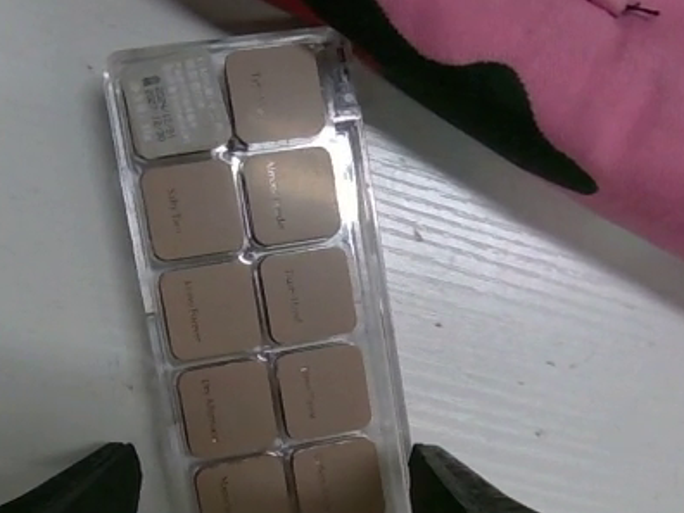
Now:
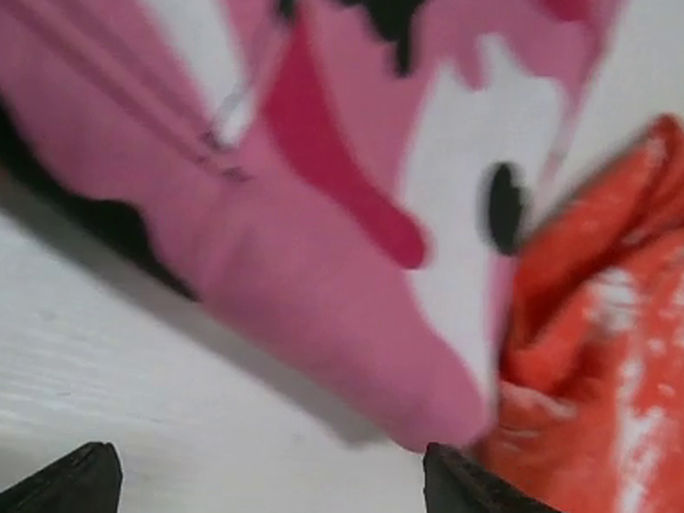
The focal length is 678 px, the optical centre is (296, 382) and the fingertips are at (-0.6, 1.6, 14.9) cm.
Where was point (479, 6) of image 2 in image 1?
out of view
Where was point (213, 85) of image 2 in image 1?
out of view
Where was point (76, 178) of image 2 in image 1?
[432, 40]
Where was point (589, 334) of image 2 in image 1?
out of view
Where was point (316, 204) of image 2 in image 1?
out of view
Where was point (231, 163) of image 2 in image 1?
out of view
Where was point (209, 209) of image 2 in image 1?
[604, 60]
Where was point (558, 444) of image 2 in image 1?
out of view
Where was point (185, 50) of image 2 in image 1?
out of view
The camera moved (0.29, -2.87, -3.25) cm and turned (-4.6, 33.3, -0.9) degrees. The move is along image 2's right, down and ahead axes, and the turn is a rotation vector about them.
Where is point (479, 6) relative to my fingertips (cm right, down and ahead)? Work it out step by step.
Match in image 1: out of view, so can't triangulate
Estimated depth ≈ 21.4 cm
Right of the camera = (x - centre x) * depth / focal length = (479 - 296) * 21.4 / 678 = 5.8 cm
Down from the camera = (y - centre y) * depth / focal length = (6 - 382) * 21.4 / 678 = -11.9 cm
From the fingertips = (right, down, depth) - fingertips = (5.8, -11.9, 21.4) - (-0.6, 1.6, 14.9) = (6.4, -13.5, 6.5) cm
Between the fingers? no
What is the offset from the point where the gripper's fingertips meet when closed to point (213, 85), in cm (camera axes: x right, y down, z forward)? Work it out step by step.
Match in image 1: out of view, so can't triangulate
Estimated depth ≈ 15.5 cm
Right of the camera = (x - centre x) * depth / focal length = (213 - 296) * 15.5 / 678 = -1.9 cm
Down from the camera = (y - centre y) * depth / focal length = (85 - 382) * 15.5 / 678 = -6.8 cm
From the fingertips = (right, down, depth) - fingertips = (-1.9, -6.8, 15.5) - (-0.6, 1.6, 14.9) = (-1.3, -8.4, 0.6) cm
Between the fingers? no
